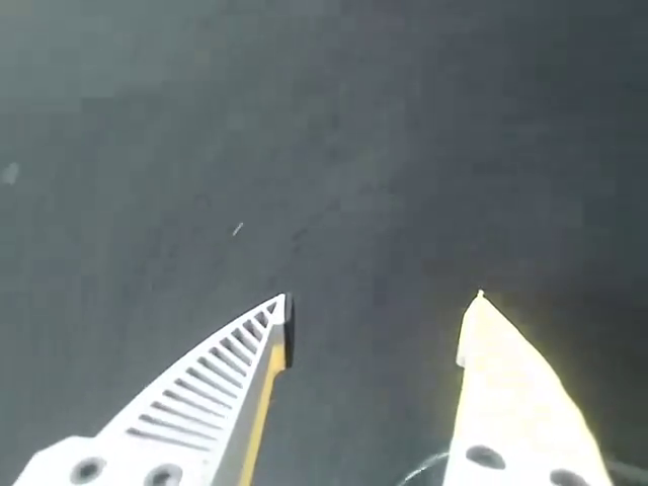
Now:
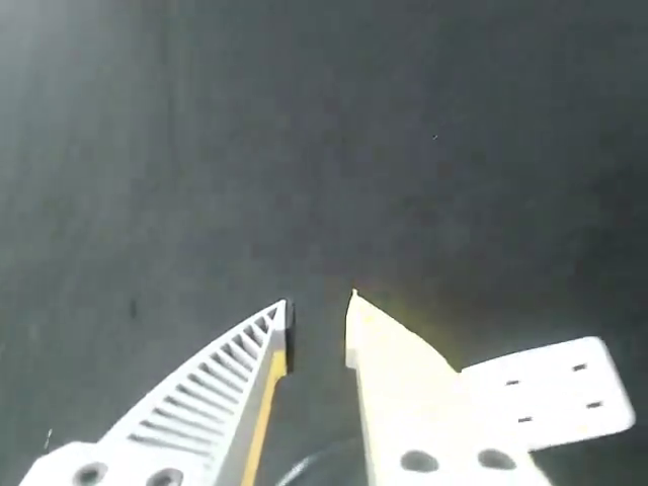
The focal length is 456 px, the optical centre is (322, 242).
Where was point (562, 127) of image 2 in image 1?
out of view
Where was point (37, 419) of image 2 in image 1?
[238, 234]
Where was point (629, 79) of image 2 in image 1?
out of view
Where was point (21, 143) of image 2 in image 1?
out of view
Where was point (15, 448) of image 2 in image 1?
[217, 256]
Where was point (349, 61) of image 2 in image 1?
out of view
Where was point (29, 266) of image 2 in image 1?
[236, 89]
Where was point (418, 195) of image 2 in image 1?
out of view
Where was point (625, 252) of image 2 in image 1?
out of view
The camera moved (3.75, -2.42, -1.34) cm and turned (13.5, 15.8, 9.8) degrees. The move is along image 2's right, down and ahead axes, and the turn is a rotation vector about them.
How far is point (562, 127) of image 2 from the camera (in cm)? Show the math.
Match in image 1: out of view, so can't triangulate
Depth by eye: about 21.7 cm
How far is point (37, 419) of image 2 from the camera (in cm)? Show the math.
Match in image 1: (238, 234)
Lens distortion: small
Without the rotation = (238, 234) rotated by (-13.5, -15.8, -9.8) degrees = (102, 376)
Disparity in x = 102 - 37 = 65 px
Pixels from centre = 102 - 322 = -220 px
Depth = (focal length * move right - pixels from centre * move ahead) / disparity = (456 * 3.75 - (-220) * (-1.34)) / 65 = (1710 - 294.8) / 65 = 1415.2 / 65 = 21.8 cm
